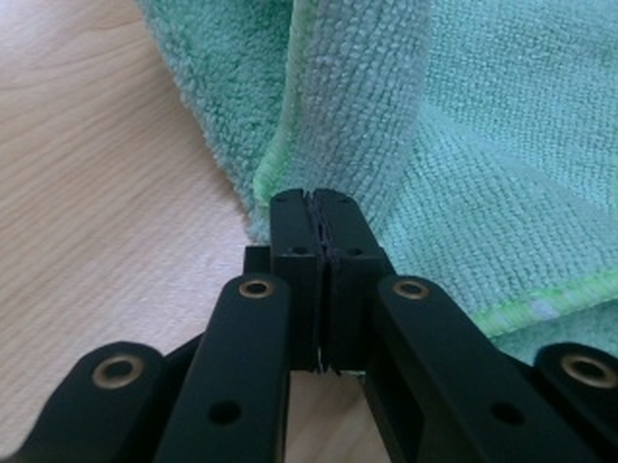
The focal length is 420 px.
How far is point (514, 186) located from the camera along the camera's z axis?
113mm

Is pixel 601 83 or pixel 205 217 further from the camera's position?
pixel 601 83

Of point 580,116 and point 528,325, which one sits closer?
point 528,325

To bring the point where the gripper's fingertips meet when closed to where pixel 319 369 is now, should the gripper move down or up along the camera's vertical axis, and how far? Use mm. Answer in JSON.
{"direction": "down", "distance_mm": 26}

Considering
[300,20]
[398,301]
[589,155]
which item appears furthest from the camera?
[589,155]

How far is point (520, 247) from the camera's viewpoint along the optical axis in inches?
4.07

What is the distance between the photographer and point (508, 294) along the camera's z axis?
0.099m

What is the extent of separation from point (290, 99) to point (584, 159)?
9.6 centimetres

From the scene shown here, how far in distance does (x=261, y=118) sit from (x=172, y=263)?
0.047m

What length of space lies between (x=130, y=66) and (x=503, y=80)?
0.413 feet

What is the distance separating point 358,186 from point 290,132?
0.022m

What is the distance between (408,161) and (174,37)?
2.84 inches

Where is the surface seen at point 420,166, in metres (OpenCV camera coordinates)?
(0.031, -0.018, 0.121)

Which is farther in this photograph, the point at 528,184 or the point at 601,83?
the point at 601,83

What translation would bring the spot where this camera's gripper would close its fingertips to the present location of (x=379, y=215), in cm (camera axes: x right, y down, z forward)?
(1.6, -0.6, 0.1)

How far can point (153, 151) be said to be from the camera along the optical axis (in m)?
0.126

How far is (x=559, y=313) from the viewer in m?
0.095

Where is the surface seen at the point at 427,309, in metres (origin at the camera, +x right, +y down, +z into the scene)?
(0.020, 0.013, 0.071)

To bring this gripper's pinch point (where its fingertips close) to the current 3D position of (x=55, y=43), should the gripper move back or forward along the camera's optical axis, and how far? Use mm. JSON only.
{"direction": "forward", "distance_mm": 24}

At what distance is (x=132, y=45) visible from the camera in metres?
0.140

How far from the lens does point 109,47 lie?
13.8cm

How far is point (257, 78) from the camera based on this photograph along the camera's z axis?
116 millimetres

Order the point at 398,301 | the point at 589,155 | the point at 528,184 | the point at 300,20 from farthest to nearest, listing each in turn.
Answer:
the point at 589,155 > the point at 528,184 > the point at 300,20 > the point at 398,301

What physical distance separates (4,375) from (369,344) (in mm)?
89

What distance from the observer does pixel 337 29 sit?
0.303ft

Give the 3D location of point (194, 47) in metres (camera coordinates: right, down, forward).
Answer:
(-0.030, -0.049, 0.109)

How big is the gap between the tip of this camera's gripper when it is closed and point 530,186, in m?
0.057
